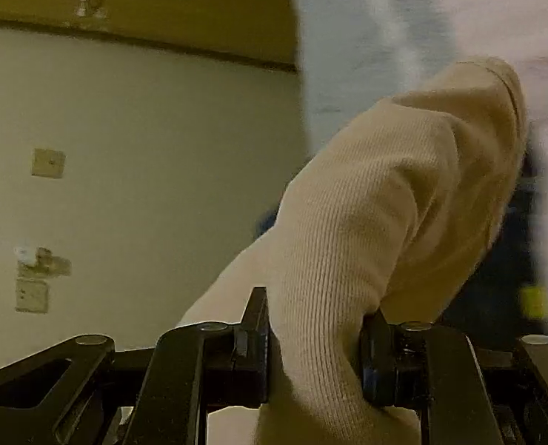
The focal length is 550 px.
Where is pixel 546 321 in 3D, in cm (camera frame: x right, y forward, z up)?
(24.8, 46.1, -9.5)

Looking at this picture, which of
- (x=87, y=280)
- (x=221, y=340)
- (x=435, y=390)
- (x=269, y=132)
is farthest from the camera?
(x=269, y=132)

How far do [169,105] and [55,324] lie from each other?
75.8 cm

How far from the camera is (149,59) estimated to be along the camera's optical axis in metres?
1.714

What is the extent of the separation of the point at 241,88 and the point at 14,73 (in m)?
0.745

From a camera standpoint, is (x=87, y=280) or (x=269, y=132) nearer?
(x=87, y=280)

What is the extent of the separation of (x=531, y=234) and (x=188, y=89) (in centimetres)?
142.8

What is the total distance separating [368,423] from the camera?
9.6 cm

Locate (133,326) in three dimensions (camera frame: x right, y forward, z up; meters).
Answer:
(-0.384, 1.470, -0.288)

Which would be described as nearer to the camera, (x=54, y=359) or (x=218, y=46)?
(x=54, y=359)

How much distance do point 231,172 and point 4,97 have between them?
2.437 feet

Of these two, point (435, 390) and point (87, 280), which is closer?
point (435, 390)

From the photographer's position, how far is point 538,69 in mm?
488

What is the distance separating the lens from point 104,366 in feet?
0.288

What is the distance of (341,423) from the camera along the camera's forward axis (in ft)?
0.317

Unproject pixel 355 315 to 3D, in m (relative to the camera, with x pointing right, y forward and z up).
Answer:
(0.016, 0.109, -0.019)

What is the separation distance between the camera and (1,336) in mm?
1323

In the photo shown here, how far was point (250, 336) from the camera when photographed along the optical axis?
10.3 centimetres

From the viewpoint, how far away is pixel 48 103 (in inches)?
60.51

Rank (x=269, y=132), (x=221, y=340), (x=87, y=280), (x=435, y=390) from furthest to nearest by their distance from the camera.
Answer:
1. (x=269, y=132)
2. (x=87, y=280)
3. (x=221, y=340)
4. (x=435, y=390)

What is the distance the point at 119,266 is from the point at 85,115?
1.535 ft

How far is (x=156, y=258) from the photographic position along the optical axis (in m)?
1.553

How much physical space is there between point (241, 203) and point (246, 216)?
44 millimetres
